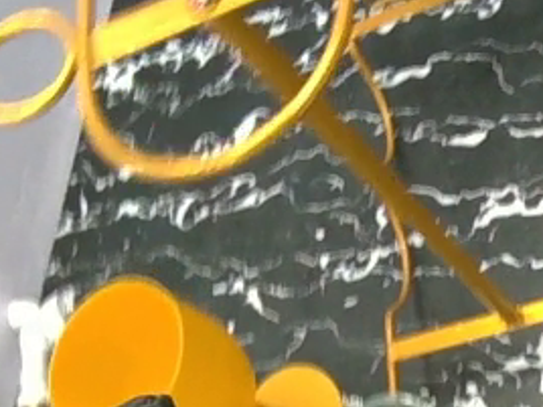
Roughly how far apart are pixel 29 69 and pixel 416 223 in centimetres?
50.9

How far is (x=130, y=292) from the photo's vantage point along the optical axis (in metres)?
0.461

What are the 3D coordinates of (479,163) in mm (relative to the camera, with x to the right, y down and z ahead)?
(136, -27, 566)

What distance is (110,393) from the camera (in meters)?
0.481

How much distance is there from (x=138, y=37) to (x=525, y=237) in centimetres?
34.0

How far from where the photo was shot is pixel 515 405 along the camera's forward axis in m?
0.487

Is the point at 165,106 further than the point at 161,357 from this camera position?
Yes

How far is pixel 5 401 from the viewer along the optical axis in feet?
2.361

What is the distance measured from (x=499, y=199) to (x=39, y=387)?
0.370 metres

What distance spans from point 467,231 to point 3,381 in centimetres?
39.0

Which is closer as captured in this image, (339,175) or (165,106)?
(339,175)

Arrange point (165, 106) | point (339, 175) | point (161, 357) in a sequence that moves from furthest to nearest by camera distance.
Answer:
point (165, 106) > point (339, 175) > point (161, 357)

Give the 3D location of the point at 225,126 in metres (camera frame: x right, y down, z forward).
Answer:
(-0.031, -0.058, 0.708)

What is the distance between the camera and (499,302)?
434mm

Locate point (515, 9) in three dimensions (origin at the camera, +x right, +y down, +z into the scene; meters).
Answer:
(0.168, -0.134, 0.599)

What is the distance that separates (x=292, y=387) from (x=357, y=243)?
10.6 centimetres

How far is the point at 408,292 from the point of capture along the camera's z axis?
55.7cm

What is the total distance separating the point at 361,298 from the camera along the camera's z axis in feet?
1.885

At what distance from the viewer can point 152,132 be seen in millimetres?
751

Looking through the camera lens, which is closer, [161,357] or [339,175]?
[161,357]

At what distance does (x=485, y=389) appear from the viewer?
501 mm

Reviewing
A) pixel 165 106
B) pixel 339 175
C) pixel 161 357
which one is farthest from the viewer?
pixel 165 106

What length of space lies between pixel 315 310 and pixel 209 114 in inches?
8.11
